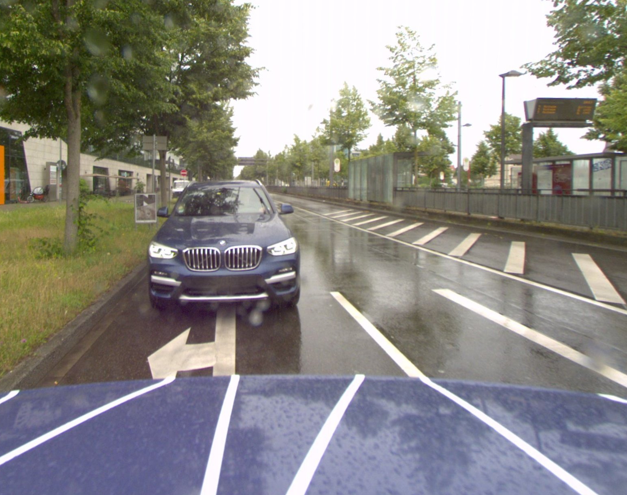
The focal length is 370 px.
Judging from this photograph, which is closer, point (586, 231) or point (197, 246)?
point (197, 246)

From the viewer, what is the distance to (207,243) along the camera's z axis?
13.6 ft

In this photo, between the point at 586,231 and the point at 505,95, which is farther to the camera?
the point at 505,95

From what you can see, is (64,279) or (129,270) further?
(129,270)

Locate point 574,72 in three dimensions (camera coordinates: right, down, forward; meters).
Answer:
(6.01, -4.22, 9.73)

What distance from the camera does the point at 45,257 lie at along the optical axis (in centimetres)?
655

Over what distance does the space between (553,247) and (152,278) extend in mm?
9363

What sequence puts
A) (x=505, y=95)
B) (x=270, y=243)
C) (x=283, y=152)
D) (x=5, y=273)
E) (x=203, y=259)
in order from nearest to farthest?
(x=203, y=259)
(x=270, y=243)
(x=5, y=273)
(x=505, y=95)
(x=283, y=152)

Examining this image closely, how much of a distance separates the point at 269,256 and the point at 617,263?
762 centimetres

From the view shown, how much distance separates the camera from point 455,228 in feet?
44.5

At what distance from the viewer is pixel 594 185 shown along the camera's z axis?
80.8ft

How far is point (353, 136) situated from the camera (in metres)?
25.0

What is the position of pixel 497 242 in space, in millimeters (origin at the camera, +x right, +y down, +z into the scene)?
(4703, -234, 11269)

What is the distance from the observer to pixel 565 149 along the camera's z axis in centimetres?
4072

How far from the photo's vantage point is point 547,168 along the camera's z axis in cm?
2701

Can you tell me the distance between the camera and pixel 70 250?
20.0ft

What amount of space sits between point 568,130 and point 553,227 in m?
3.02

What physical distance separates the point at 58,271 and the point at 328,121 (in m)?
24.6

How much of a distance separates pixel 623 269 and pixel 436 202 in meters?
7.97

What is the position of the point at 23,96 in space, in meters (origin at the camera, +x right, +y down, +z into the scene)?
(-5.48, -2.79, 5.68)

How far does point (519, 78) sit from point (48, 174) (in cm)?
3161

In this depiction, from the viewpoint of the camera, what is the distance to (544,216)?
11089 millimetres

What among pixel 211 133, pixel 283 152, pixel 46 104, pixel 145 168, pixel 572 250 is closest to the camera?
pixel 46 104
